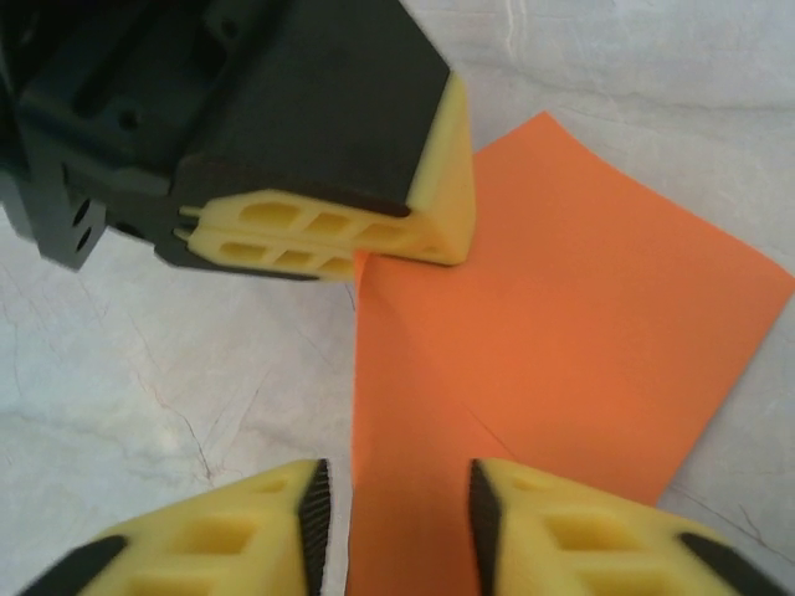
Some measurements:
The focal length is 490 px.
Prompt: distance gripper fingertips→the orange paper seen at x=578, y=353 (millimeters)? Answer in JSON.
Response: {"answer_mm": 68}

